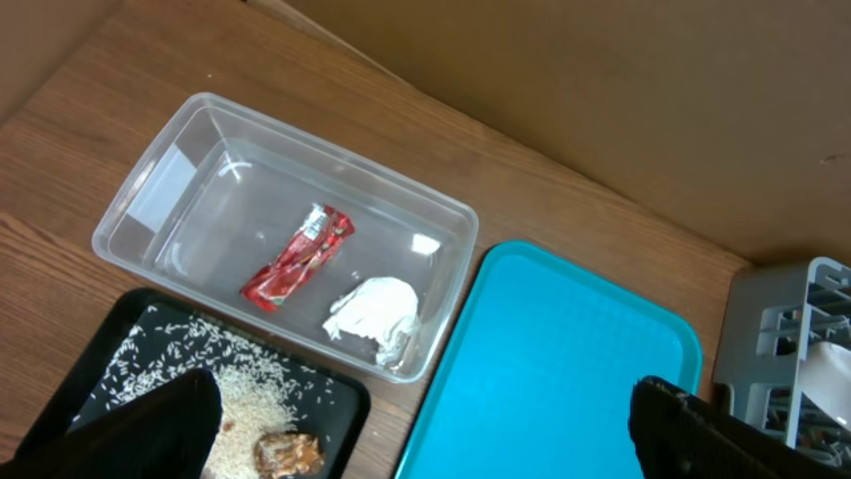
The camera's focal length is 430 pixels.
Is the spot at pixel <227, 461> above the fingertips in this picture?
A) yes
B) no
B) no
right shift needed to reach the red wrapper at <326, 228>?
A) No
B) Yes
A) No
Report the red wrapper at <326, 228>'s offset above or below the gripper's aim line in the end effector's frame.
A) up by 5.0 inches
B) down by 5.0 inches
B) down by 5.0 inches
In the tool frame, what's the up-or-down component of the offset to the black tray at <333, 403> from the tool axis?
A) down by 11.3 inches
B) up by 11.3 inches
A) down by 11.3 inches
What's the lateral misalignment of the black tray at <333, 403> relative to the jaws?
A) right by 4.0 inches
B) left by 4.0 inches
B) left by 4.0 inches
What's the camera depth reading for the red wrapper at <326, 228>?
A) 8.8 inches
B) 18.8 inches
B) 18.8 inches
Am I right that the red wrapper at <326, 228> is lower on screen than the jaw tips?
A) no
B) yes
A) no
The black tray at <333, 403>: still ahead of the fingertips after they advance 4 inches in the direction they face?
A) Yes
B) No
A) Yes
